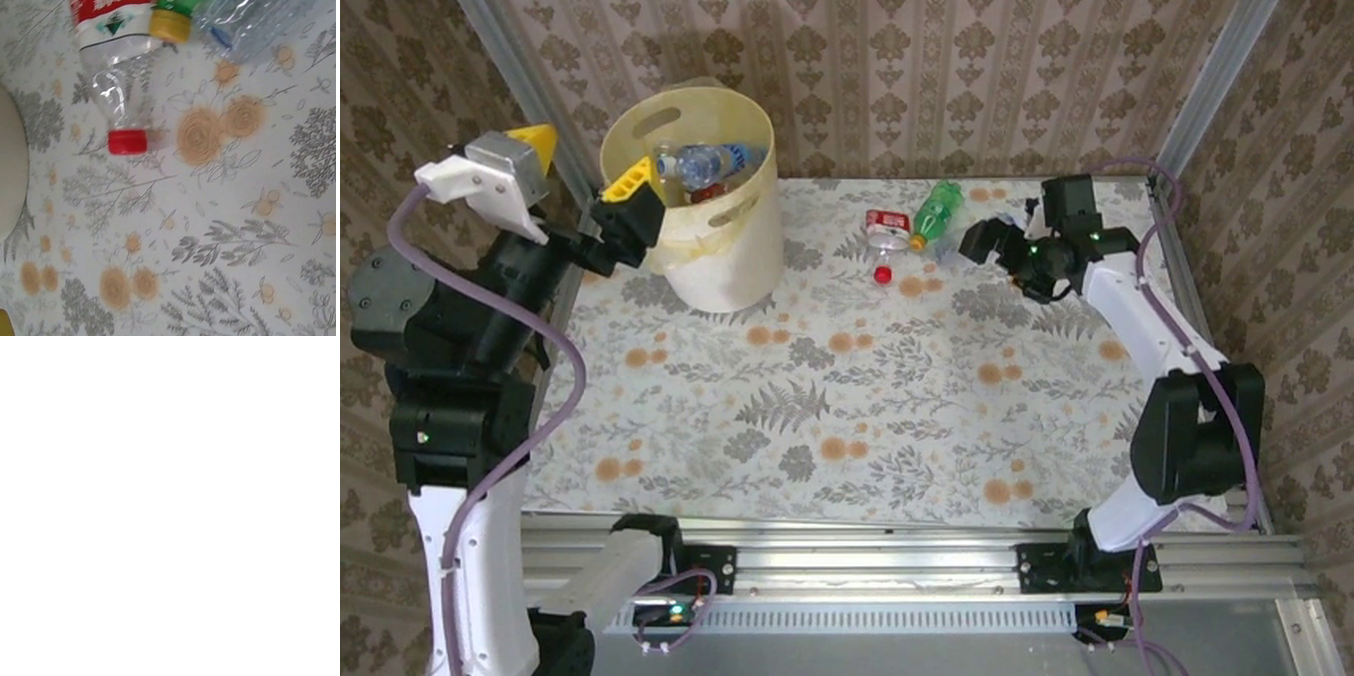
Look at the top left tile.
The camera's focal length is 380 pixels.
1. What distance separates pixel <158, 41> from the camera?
around 29.8 cm
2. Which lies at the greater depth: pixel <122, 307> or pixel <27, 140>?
pixel <27, 140>
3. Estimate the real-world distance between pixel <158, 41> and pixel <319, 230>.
around 18.5 cm
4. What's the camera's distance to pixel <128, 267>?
around 35.2 cm
